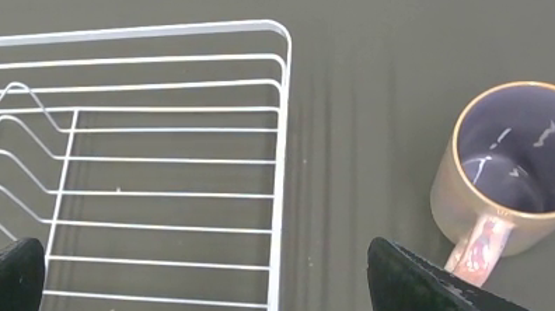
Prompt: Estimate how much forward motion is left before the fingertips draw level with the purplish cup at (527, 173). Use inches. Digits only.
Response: 7.1

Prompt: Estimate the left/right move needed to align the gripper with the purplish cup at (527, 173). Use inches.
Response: right 9.2

